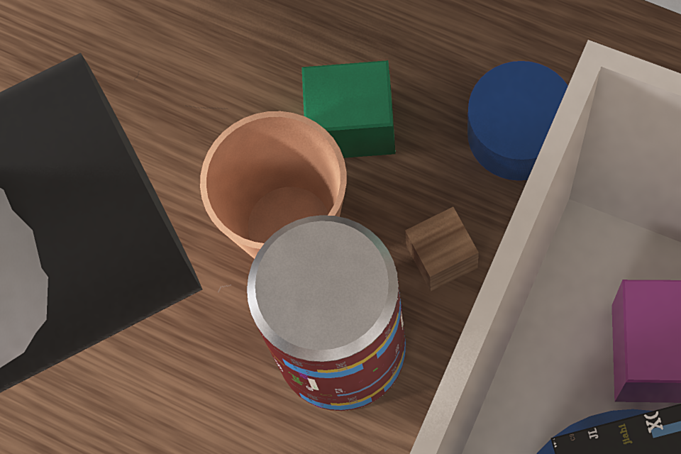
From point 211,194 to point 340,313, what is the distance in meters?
0.11

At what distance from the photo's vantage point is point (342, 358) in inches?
24.23

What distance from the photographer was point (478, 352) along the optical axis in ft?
1.83

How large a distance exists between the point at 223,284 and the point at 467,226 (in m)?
0.13

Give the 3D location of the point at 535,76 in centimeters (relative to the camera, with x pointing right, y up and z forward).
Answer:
(10.1, 7.8, 74.2)

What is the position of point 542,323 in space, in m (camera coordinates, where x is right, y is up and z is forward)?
(0.103, -0.049, 0.731)

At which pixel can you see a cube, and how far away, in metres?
[442, 248], 0.721 metres

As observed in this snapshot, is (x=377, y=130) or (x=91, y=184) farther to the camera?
(x=377, y=130)

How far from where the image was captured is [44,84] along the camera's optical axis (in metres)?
0.49

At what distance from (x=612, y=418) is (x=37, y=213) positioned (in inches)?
12.40

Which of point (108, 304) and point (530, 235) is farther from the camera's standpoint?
point (530, 235)

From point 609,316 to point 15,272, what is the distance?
36.6cm

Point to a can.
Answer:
(329, 311)

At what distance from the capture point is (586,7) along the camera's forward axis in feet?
2.58

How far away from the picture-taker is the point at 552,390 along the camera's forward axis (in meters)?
0.72

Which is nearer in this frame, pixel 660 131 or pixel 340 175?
pixel 660 131

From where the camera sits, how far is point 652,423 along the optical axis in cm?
60.7

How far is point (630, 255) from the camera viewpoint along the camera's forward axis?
0.74 m

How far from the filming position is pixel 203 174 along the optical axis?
27.19 inches
